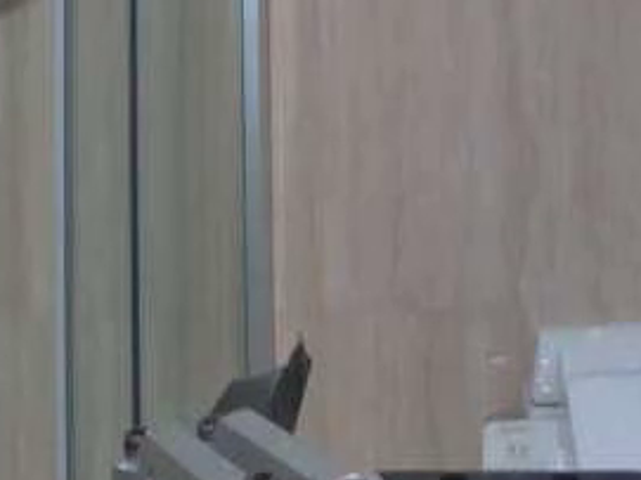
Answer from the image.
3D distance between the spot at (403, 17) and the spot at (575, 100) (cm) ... 26.2
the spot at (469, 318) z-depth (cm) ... 106.6
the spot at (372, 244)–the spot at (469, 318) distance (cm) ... 15.5
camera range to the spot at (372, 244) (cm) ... 108.9
